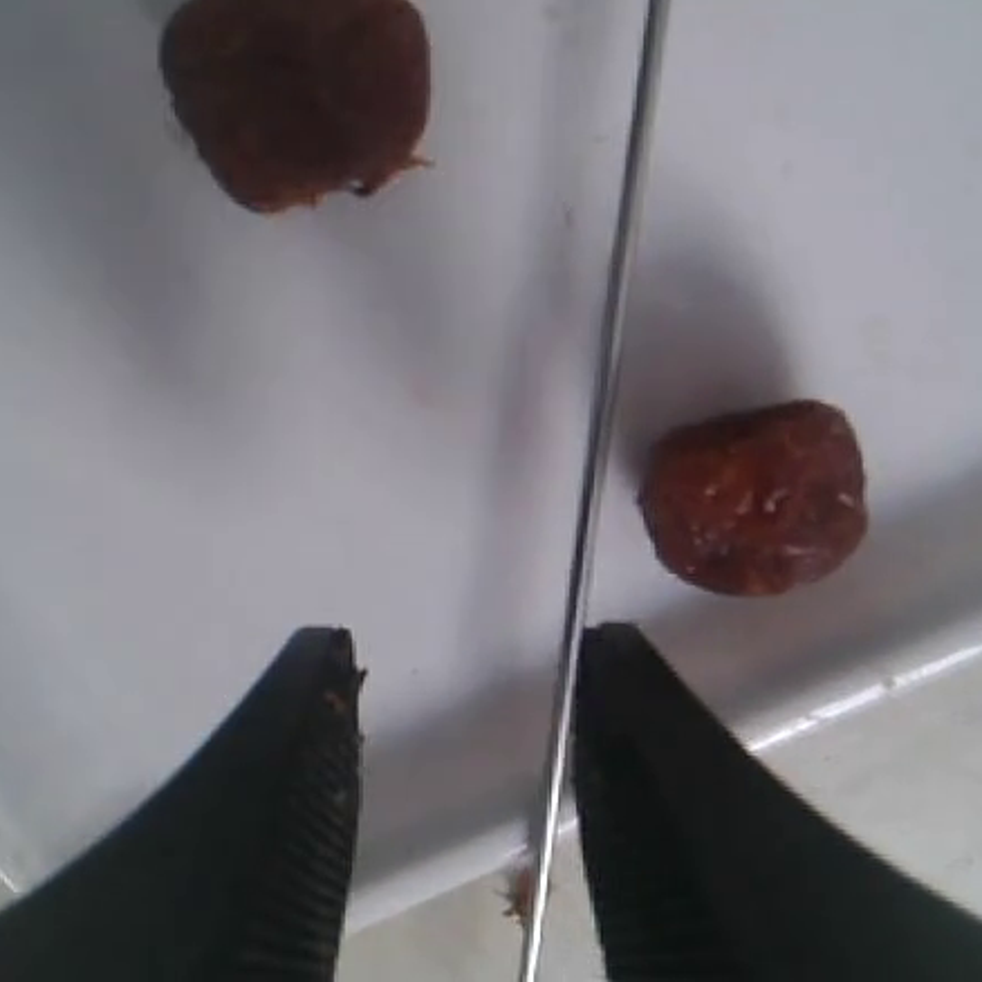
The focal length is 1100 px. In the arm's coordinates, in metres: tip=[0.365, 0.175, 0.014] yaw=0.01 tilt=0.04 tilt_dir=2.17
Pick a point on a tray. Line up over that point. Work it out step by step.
Tray: at (106, 427)
Spot straight below the gripper: (471, 588)
Error right in the picture ≈ -0.047 m
Error up in the picture ≈ 0.020 m
Picture right, in the arm's axes = (cos(yaw), sin(yaw)) = (cos(0.01), sin(0.01)) = (1.000, 0.010)
Picture up, in the arm's axes = (-sin(yaw), cos(yaw)) = (-0.010, 1.000)
Move = error right · picture right + error up · picture up = -0.047 · (1.000, 0.010) + 0.020 · (-0.010, 1.000) = (-0.047, 0.020) m
Target = tip + move = (0.365, 0.175) + (-0.047, 0.020) = (0.318, 0.195) m
Length of the move = √((-0.047)² + 0.020²) = 0.051 m
Lined up before moving (within 0.02 m)? 0.051 ≥ 0.02, so no
